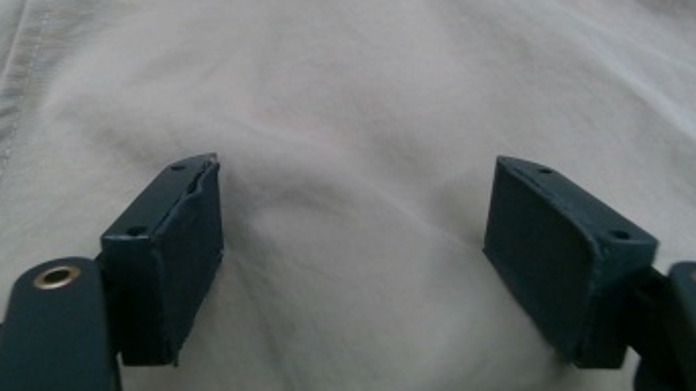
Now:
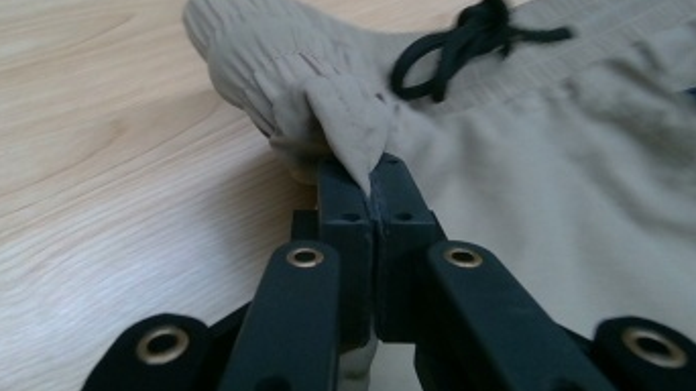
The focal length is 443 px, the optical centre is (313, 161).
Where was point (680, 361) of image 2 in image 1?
on the gripper
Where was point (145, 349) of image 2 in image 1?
on the gripper
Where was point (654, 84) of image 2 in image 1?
out of view
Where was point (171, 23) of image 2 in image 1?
out of view
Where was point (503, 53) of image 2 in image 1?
out of view
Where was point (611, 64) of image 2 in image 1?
out of view
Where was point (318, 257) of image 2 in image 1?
on the gripper
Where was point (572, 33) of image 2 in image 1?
out of view
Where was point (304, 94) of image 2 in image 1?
out of view
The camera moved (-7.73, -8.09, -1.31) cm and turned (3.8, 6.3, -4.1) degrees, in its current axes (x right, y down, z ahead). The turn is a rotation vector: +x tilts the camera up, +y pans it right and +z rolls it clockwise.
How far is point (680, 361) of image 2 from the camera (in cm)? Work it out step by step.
Same point in image 1: it moves with the camera, so can't triangulate
Depth ≈ 5.3 cm
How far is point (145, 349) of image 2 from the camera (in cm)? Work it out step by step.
Same point in image 1: it moves with the camera, so can't triangulate
Depth ≈ 5.7 cm
